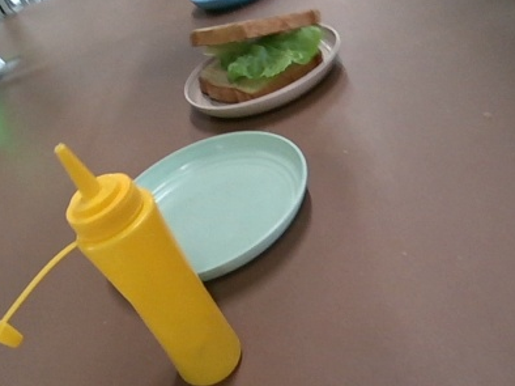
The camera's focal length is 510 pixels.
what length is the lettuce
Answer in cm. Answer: 12cm
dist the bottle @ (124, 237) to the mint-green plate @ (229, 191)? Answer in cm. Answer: 24cm
